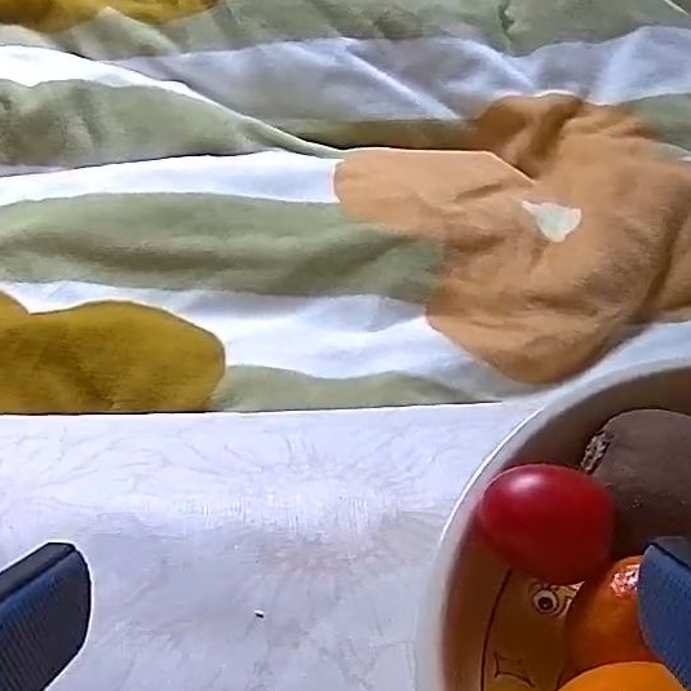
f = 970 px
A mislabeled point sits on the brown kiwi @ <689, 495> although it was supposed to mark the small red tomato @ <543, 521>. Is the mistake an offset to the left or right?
Right
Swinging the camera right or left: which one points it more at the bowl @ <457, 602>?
Right
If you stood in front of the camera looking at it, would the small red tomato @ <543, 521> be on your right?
No
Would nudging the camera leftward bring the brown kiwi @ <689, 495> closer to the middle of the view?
No
